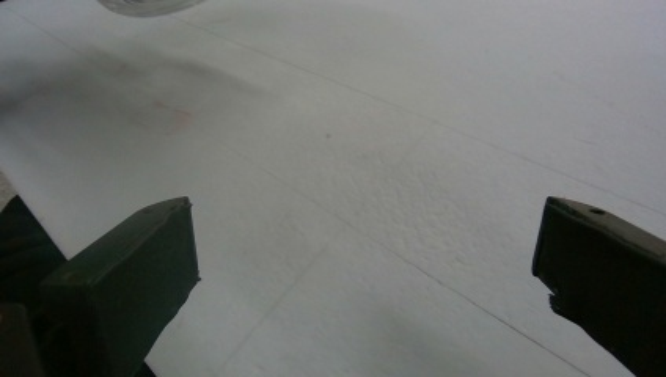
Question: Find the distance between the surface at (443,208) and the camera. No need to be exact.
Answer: Around 183 millimetres.

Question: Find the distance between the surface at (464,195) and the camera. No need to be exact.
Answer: Around 186 millimetres.

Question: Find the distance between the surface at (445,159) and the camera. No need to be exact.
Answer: Around 202 millimetres.

